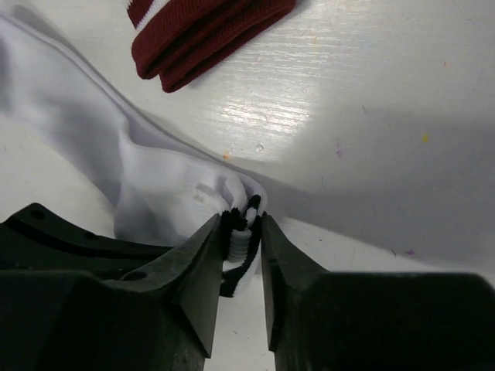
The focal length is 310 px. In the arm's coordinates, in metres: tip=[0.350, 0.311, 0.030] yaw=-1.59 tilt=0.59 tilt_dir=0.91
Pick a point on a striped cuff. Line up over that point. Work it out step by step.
Striped cuff: pixel (186, 36)
Going straight down, the gripper lands at: (242, 221)
Error right in the image: about -0.021 m
Error up in the image: about 0.082 m
Image right, in the arm's axes = (cos(yaw), sin(yaw)) = (cos(-1.59), sin(-1.59)) = (-0.019, -1.000)
Image up, in the arm's axes = (-sin(yaw), cos(yaw)) = (1.000, -0.019)
Move = error right * image right + error up * image up = -0.021 * (-0.019, -1.000) + 0.082 * (1.000, -0.019) = (0.082, 0.019) m
Target = tip + move = (0.350, 0.311) + (0.082, 0.019) = (0.432, 0.330) m
Distance to move = sqrt(0.082^2 + 0.019^2) = 0.084 m
Lined up before the move (within 0.02 m)? 0.084 >= 0.02, so no
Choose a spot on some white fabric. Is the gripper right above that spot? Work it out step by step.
White fabric: pixel (164, 185)
Going straight down, the gripper lands at: (242, 221)
Error right in the image: about -0.055 m
Error up in the image: about 0.003 m
Image right, in the arm's axes = (cos(yaw), sin(yaw)) = (cos(-1.59), sin(-1.59)) = (-0.019, -1.000)
Image up, in the arm's axes = (-sin(yaw), cos(yaw)) = (1.000, -0.019)
Move = error right * image right + error up * image up = -0.055 * (-0.019, -1.000) + 0.003 * (1.000, -0.019) = (0.004, 0.055) m
Target = tip + move = (0.350, 0.311) + (0.004, 0.055) = (0.354, 0.366) m
Distance to move = sqrt(0.004^2 + 0.055^2) = 0.055 m
Lined up (within 0.02 m)? 0.055 >= 0.02, so no
